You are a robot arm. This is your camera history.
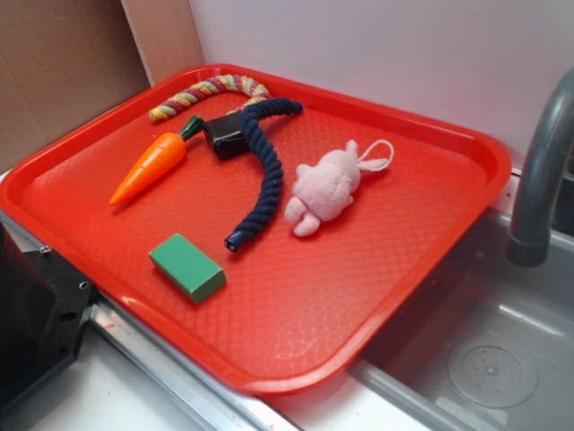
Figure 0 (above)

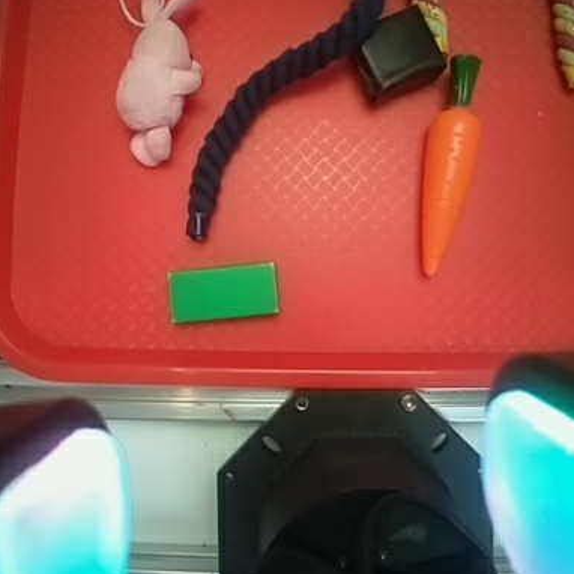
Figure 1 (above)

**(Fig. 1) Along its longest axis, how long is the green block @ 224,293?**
about 2.3 inches

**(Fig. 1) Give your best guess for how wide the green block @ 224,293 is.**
about 1.1 inches

